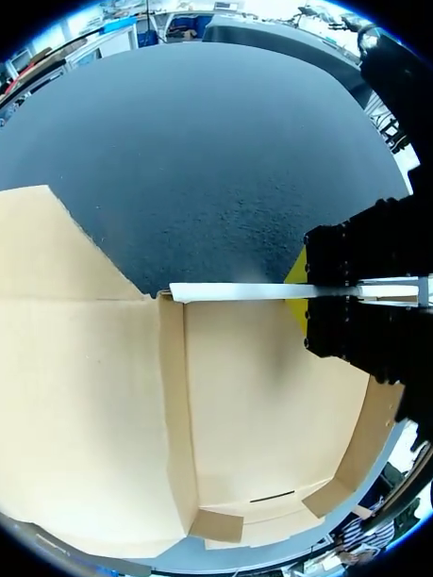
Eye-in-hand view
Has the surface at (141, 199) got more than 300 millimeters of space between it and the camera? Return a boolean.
False
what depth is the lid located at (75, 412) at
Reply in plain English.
The depth is 91 millimeters.
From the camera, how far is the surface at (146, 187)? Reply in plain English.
Approximately 104 millimeters.
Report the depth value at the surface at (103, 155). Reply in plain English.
The depth is 103 millimeters.
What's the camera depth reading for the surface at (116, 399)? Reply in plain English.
95 millimeters from the camera.
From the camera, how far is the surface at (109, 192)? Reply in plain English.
Looks like 102 millimeters.
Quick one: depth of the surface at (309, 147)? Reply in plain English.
Looks like 117 millimeters.
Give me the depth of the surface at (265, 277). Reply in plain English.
Looks like 106 millimeters.
